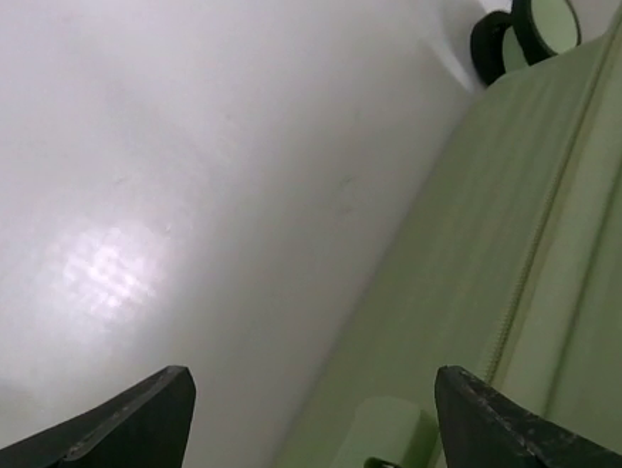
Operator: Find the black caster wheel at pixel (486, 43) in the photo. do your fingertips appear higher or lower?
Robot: The fingertips are lower in the photo.
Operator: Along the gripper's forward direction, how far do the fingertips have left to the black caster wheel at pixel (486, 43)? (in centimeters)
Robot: About 26.8 centimeters.
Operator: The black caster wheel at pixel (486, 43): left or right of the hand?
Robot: Right, that's it.
